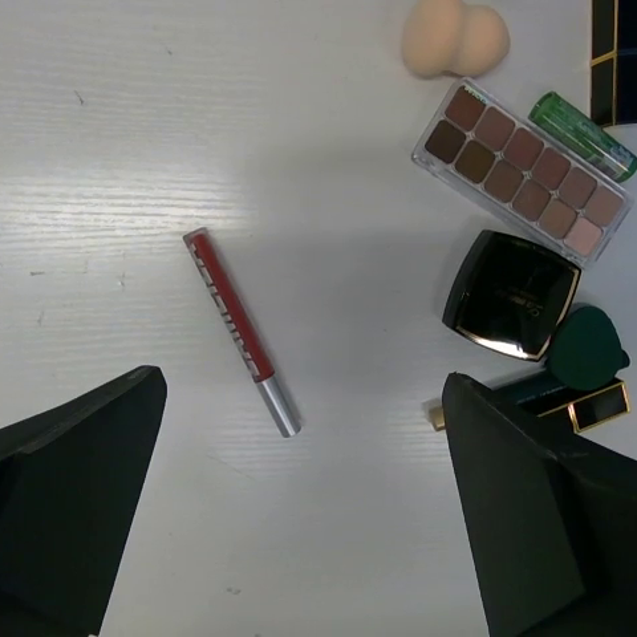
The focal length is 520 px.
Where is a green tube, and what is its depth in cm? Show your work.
Position in the image: (555, 116)
Edges: (537, 102), (633, 173)
Size in pixels = √((633 − 537)² + (173 − 102)²) = 119 px
True size ≈ 7.0 cm
Distance = focal length × true size ÷ size in pixels = 520 × 7.0 ÷ 119 = 30.6 cm
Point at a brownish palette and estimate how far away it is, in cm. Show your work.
Position in the image: (475, 146)
Edges: (497, 213), (548, 138)
Size in pixels = √((548 − 497)² + (213 − 138)²) = 91 px
True size ≈ 5.0 cm
Distance = focal length × true size ÷ size in pixels = 520 × 5.0 ÷ 91 = 28.6 cm
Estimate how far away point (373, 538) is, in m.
0.347
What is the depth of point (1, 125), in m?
0.269
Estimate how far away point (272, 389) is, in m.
0.312
